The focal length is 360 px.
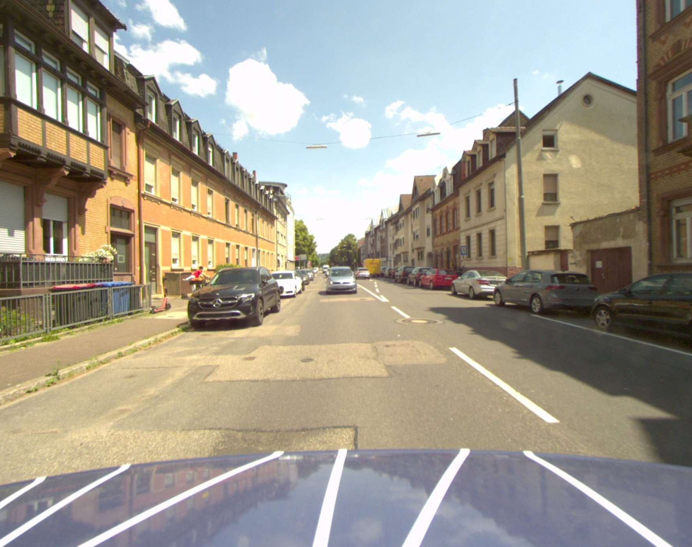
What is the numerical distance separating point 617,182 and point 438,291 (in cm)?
1291

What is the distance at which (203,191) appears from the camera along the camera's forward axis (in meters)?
22.1

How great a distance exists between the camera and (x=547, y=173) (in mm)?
22270

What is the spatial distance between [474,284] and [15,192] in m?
16.9

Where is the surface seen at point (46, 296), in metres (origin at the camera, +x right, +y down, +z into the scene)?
(-7.09, 0.54, 8.51)

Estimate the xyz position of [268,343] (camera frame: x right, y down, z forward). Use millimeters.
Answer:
(-1748, 1567, 8154)

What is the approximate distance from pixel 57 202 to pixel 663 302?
15968 mm

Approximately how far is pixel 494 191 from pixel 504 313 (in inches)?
544

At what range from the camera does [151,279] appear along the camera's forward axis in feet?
54.5

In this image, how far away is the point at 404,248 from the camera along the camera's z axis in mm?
56285

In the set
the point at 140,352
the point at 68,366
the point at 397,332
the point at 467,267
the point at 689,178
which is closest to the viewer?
the point at 68,366

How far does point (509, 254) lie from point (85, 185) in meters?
21.5

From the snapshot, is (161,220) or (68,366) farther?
(161,220)

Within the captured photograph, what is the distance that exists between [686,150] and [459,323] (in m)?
7.26

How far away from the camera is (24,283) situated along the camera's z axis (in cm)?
869

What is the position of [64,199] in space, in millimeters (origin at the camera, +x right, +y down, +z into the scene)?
(-8883, -2340, 11328)

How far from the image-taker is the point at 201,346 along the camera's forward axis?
26.6 ft

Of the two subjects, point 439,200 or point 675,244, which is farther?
point 439,200

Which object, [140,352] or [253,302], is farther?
[253,302]

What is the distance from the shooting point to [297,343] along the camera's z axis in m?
8.16

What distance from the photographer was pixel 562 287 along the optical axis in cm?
1101

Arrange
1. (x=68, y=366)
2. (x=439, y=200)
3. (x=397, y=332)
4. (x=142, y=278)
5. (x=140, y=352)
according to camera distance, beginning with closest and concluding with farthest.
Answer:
(x=68, y=366)
(x=140, y=352)
(x=397, y=332)
(x=142, y=278)
(x=439, y=200)

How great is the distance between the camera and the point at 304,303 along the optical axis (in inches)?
657
